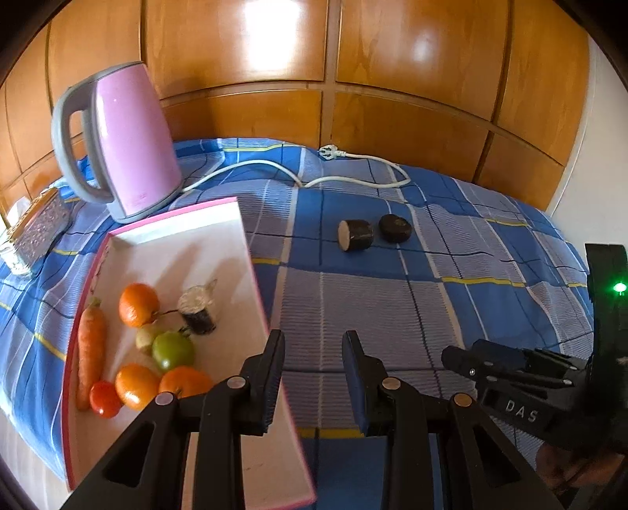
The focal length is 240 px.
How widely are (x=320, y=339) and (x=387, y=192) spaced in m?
0.277

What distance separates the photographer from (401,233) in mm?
269

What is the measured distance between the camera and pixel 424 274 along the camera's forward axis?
0.246 meters

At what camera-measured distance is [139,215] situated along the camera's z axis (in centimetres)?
27.9

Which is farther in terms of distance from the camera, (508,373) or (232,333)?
(232,333)

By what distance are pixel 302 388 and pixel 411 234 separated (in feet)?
0.771

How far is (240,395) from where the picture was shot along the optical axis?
0.232ft

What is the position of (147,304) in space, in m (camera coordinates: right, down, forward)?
(-0.134, 0.025, 0.163)

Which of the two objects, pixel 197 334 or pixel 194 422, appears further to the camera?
pixel 197 334

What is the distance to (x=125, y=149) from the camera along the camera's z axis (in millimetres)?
212

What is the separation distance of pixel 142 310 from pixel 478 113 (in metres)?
0.649

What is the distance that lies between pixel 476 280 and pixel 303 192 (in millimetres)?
247

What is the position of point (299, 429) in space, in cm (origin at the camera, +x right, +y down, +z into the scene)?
(-0.8, 10.3, 13.5)

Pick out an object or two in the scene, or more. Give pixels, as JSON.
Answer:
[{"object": "pale floor", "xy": [24, 463]}]

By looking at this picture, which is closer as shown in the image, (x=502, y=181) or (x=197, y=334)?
(x=197, y=334)

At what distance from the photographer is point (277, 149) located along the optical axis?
1.350ft

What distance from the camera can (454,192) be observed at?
0.393 m

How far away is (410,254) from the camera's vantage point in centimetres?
26.8
